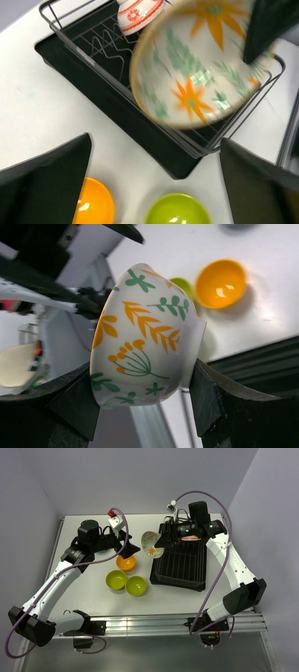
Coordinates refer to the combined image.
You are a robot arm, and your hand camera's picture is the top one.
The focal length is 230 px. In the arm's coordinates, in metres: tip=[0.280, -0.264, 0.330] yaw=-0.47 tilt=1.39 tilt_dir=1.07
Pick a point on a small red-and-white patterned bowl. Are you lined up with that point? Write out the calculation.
Small red-and-white patterned bowl: pixel (139, 9)
Going straight down, the gripper lands at: (140, 206)
Offset right in the image ≈ -0.025 m
Offset up in the image ≈ 0.334 m
Image right, in the arm's axes = (cos(yaw), sin(yaw)) = (cos(-0.47), sin(-0.47)) = (0.892, -0.453)
Image up, in the arm's axes = (-sin(yaw), cos(yaw)) = (0.453, 0.892)
Move = offset right · image right + offset up · image up = -0.025 · (0.892, -0.453) + 0.334 · (0.453, 0.892) = (0.129, 0.309) m
Goal = tip + move = (0.280, -0.264) + (0.129, 0.309) = (0.409, 0.045) m
Distance to move = √(0.129² + 0.309²) = 0.335 m
Lined up (within 0.02 m)? 0.335 ≥ 0.02, so no
